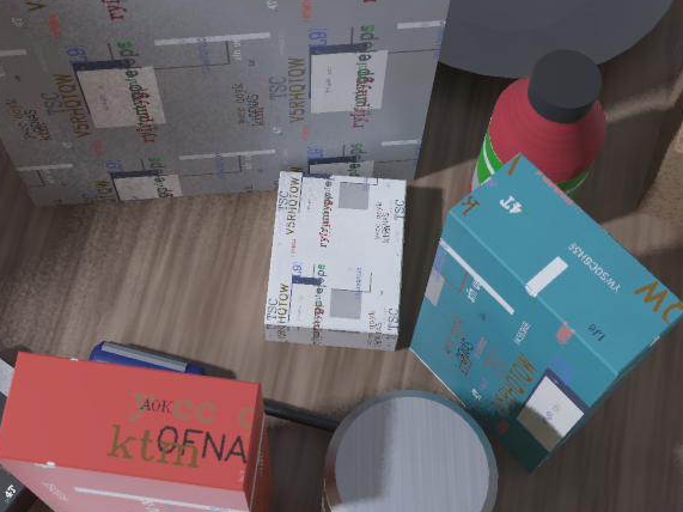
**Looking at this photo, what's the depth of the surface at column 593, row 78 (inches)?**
19.3

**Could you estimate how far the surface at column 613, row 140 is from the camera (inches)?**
24.4

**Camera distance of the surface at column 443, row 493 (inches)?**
16.5

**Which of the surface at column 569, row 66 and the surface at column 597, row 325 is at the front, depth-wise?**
surface at column 597, row 325

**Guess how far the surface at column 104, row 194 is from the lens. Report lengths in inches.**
23.1

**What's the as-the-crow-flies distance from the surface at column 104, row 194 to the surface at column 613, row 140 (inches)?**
11.0

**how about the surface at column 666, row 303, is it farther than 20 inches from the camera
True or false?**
False.

